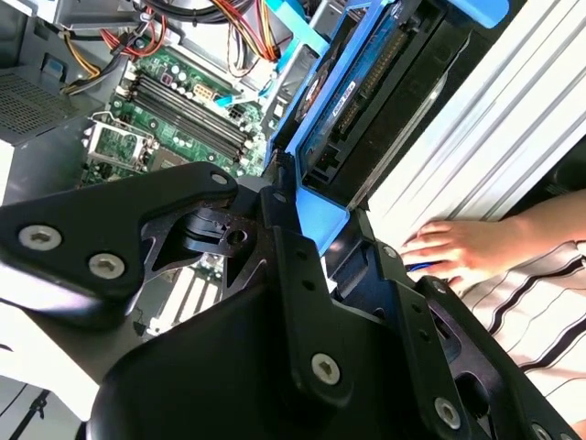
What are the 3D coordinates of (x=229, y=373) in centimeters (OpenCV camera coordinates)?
(-1.1, 2.7, 6.2)

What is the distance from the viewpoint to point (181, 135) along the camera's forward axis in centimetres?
42.5

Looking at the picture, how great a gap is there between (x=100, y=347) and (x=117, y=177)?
0.440 meters

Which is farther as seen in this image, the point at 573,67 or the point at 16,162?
the point at 573,67

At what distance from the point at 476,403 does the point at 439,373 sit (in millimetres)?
27

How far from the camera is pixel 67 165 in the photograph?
1.316ft

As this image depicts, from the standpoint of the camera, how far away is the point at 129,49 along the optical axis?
35.3 centimetres

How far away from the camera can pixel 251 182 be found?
12.7 cm

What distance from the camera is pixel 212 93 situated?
392mm

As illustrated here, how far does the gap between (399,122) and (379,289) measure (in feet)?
0.205

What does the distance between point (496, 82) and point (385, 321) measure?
40.6cm

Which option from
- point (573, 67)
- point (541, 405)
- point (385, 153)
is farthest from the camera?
point (573, 67)

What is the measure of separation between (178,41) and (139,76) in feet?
0.184

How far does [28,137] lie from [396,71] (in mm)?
319

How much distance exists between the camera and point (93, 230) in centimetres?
7.1

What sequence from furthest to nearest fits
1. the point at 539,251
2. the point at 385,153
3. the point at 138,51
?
the point at 539,251
the point at 138,51
the point at 385,153

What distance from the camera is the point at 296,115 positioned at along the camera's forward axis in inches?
7.80

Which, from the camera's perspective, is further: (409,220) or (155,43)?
(409,220)

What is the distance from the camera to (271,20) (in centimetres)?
36.5

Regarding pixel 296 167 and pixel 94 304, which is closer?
pixel 94 304

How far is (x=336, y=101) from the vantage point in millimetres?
141

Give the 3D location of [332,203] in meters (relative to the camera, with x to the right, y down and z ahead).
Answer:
(0.015, -0.005, 0.134)

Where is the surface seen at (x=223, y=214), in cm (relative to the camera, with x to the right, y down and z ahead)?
(-1.9, -0.1, 10.4)
